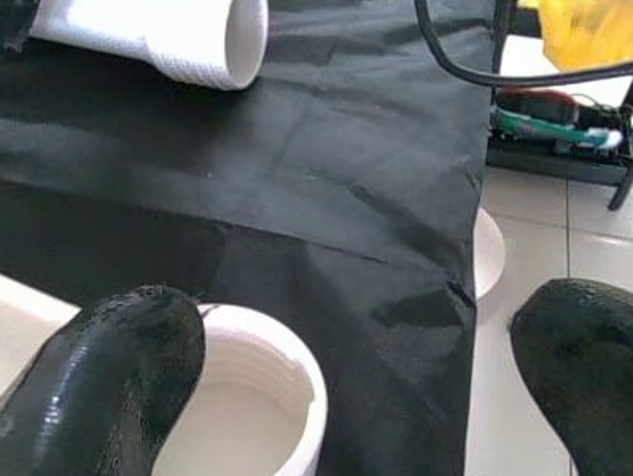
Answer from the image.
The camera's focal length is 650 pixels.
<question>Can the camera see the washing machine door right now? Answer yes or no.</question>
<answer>no</answer>
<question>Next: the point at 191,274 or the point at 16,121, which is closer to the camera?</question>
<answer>the point at 191,274</answer>
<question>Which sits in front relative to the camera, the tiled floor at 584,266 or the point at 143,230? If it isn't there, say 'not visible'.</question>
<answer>the point at 143,230</answer>
